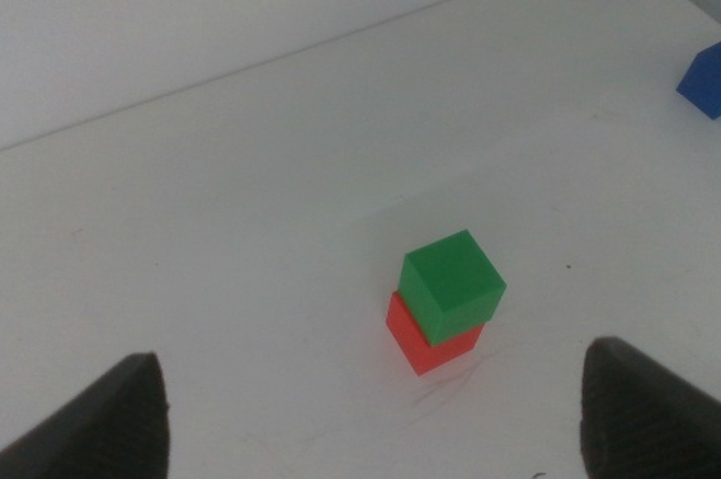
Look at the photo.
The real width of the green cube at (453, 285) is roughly 6.5 centimeters.
